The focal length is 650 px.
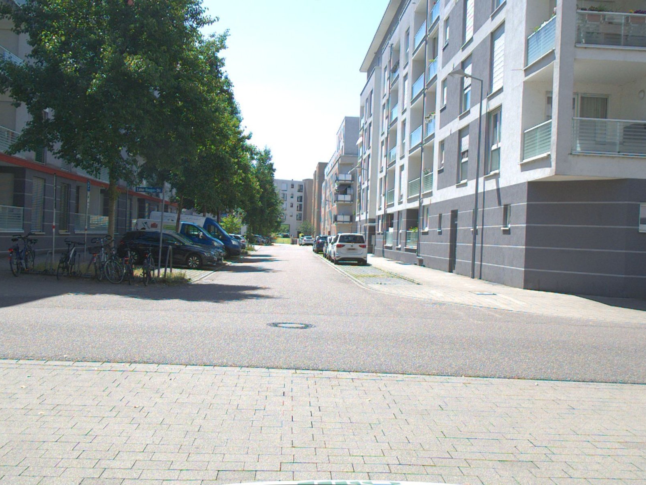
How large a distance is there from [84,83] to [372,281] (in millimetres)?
10644

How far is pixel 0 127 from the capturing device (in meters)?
24.2

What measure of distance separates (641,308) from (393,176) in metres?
33.3

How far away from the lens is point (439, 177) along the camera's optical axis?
31712 millimetres

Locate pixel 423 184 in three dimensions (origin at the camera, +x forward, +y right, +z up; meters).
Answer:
(35.47, 5.46, 2.98)

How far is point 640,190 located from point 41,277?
16.8 metres

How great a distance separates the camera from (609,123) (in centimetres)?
2078

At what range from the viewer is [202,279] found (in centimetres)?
2247

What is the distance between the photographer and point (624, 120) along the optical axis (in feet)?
58.8

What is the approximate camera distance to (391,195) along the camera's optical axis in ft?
151

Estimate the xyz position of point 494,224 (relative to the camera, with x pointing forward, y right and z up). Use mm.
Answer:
(22947, 6006, 615)

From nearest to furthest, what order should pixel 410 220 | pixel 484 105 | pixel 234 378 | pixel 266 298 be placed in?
pixel 234 378 → pixel 266 298 → pixel 484 105 → pixel 410 220

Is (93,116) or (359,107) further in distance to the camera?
(359,107)

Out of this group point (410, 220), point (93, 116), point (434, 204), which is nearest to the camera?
point (93, 116)

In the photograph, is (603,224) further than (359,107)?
No

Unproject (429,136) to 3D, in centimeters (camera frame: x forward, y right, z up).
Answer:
(3420, 557, 528)

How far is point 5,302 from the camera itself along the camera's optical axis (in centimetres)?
1287

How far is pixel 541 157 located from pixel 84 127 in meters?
13.7

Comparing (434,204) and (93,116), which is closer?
(93,116)

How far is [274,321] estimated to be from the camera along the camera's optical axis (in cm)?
1064

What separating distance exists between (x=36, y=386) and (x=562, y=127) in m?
15.5

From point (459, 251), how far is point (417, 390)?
852 inches

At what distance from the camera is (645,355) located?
357 inches
